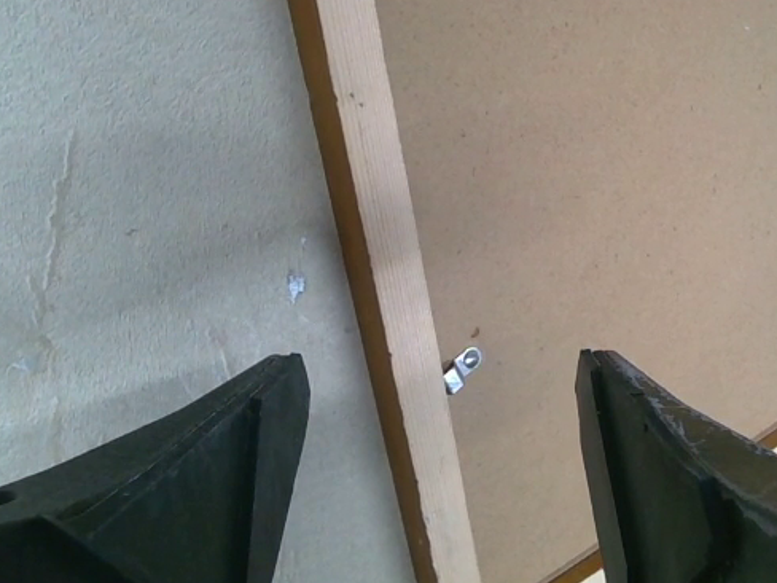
does the gripper's pointing line pass within 2 centimetres of the small metal clip at 467,362
Return JSON. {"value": false}
The wooden moulding within 4.8 centimetres of the fingers' ends? Return JSON. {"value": false}
Estimate the camera's range to the small metal clip at 467,362. [centimetres] A rough figure will do. Return JSON. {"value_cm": 21}
